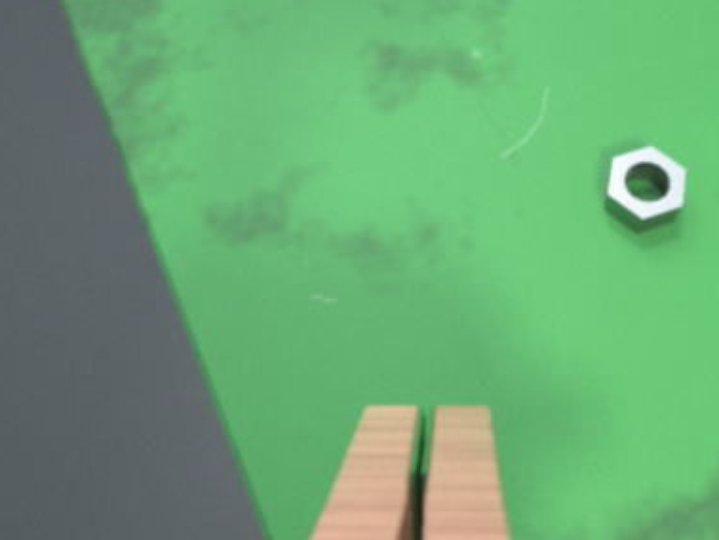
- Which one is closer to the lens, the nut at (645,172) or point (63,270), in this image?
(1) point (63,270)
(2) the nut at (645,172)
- 2
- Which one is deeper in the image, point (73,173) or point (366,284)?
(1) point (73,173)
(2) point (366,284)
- 1
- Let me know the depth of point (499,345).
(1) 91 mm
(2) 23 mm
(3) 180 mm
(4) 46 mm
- 3
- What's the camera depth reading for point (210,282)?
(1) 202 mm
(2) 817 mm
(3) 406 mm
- 1
